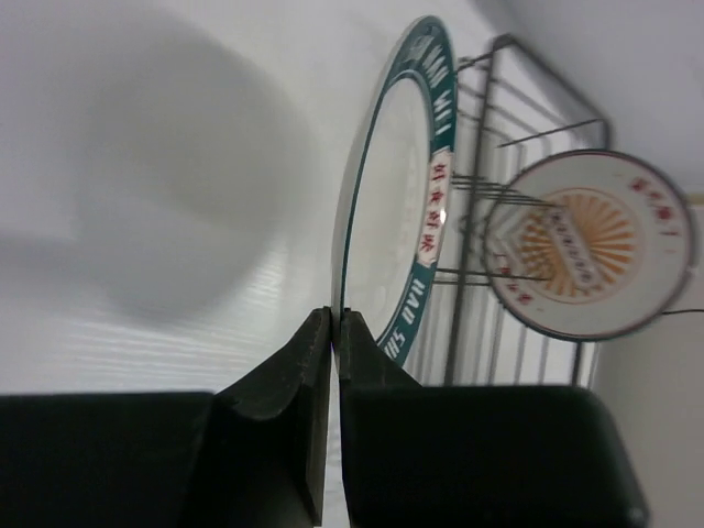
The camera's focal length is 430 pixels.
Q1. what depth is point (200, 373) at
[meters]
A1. 0.294 m.

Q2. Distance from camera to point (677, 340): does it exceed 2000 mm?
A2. no

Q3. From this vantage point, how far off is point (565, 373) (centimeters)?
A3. Depth: 73.4 cm.

